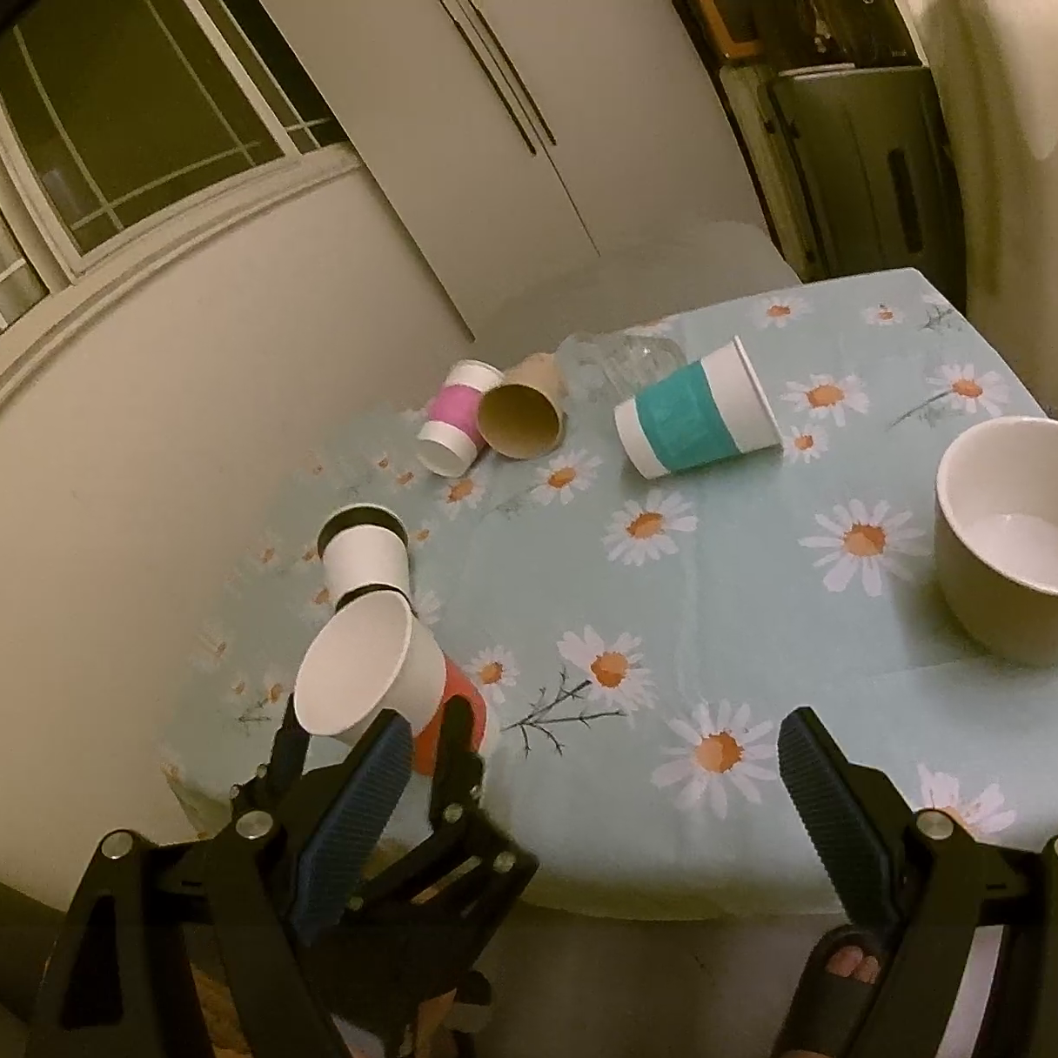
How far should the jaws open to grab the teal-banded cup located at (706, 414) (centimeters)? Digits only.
6.0
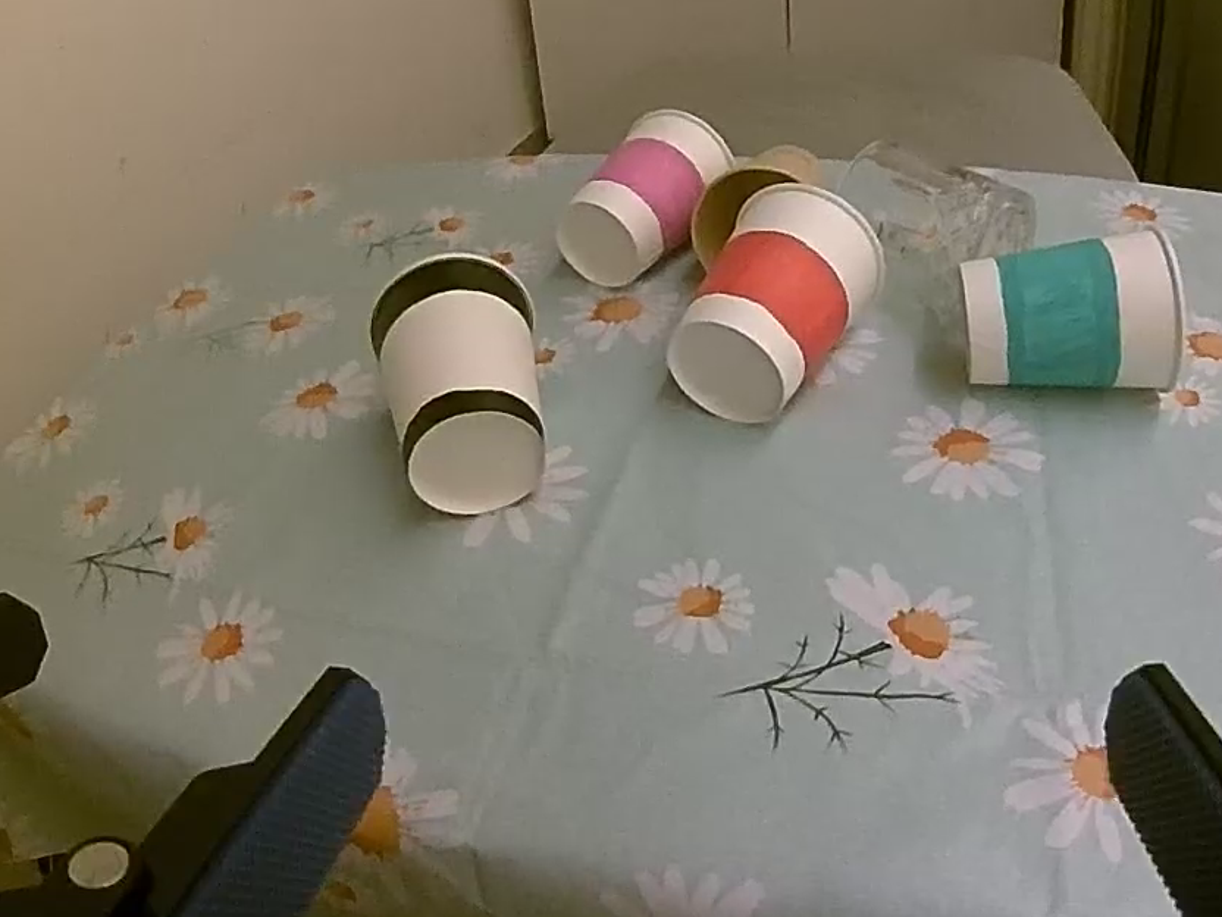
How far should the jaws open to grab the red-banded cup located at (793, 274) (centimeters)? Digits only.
6.1
